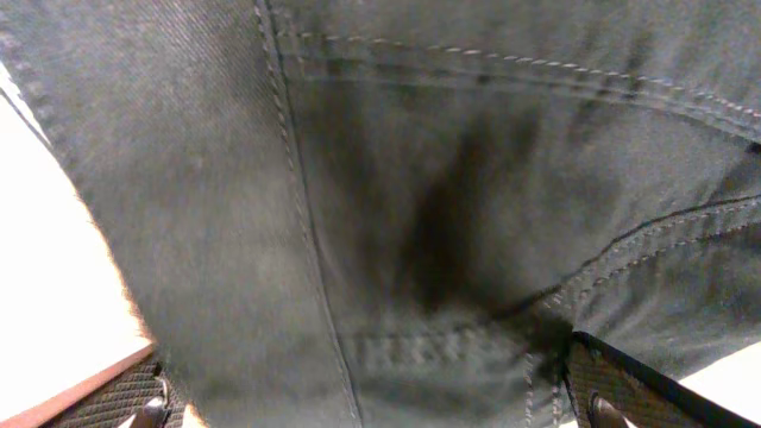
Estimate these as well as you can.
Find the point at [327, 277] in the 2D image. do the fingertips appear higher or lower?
lower

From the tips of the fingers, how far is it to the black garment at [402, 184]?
4.2 centimetres

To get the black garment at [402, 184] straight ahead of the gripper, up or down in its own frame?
up

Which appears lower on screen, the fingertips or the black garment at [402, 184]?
the fingertips

